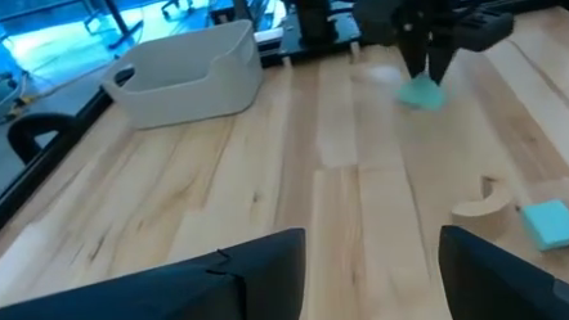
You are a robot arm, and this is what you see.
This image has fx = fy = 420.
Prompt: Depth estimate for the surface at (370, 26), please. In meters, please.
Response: ~0.397 meters

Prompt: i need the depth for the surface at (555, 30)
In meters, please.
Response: ~0.520 meters

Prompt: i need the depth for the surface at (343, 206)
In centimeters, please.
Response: ~36.7 centimeters

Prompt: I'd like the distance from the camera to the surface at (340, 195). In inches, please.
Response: ~15.0 inches

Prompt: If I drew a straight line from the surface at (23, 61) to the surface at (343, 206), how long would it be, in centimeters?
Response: ~474.0 centimeters

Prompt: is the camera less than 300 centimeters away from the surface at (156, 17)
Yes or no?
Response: no

